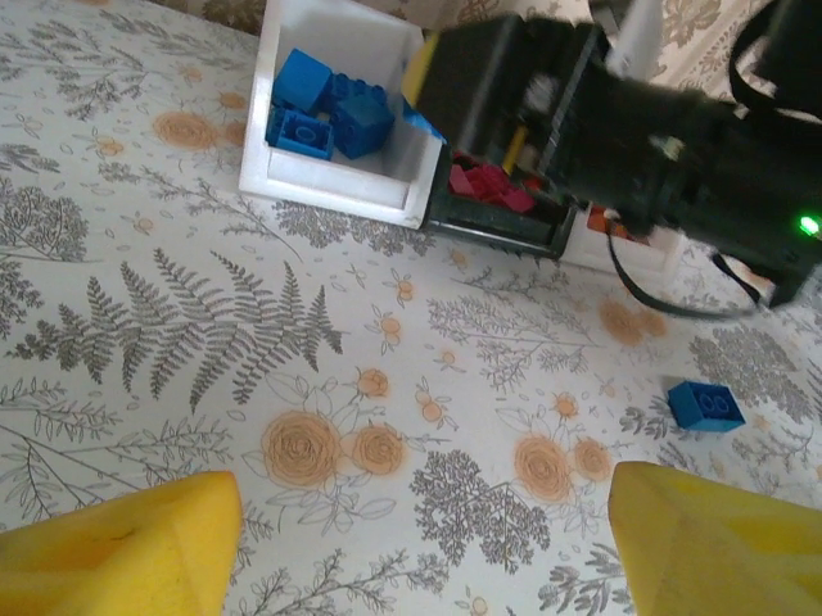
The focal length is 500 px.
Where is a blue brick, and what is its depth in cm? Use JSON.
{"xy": [703, 407], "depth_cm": 36.7}
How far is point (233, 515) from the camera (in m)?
0.092
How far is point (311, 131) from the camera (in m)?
0.330
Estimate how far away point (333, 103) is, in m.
0.403
